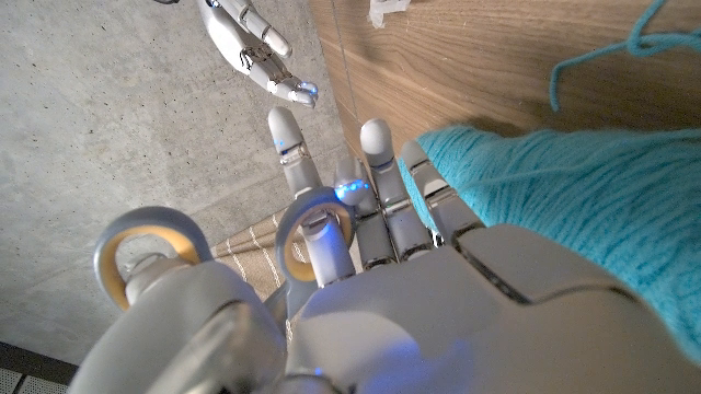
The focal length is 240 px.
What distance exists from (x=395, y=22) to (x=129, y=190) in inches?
37.89

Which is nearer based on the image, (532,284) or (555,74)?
(532,284)

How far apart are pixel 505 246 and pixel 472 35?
0.249m

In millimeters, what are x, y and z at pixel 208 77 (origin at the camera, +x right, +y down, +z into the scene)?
(-410, -348, 733)

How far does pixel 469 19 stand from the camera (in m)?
0.235

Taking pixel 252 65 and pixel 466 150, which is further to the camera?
pixel 252 65

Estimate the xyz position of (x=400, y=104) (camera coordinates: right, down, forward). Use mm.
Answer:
(98, -161, 433)

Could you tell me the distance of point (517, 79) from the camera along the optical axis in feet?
0.700

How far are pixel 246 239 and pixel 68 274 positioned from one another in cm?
64.6

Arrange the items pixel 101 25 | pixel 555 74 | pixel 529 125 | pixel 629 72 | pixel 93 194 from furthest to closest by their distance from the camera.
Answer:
pixel 93 194
pixel 101 25
pixel 529 125
pixel 555 74
pixel 629 72

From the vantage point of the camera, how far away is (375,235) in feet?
0.344

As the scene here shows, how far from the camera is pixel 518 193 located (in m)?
0.146

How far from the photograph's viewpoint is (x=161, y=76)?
2.281ft

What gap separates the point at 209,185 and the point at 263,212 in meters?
0.233

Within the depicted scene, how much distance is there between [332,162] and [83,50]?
763mm

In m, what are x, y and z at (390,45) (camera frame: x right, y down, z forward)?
(0.072, -0.232, 0.389)

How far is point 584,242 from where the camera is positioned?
0.372ft

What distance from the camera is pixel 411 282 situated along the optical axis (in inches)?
2.67

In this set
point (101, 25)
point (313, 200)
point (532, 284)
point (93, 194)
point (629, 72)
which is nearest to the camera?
point (532, 284)

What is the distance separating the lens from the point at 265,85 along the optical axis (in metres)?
0.345

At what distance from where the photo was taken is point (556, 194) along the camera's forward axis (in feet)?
0.419

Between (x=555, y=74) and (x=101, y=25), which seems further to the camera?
(x=101, y=25)
